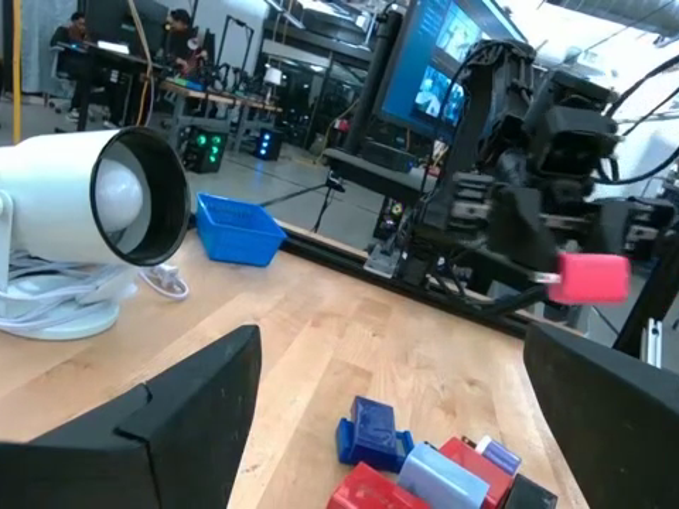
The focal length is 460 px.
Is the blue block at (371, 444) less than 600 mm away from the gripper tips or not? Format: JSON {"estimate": true}
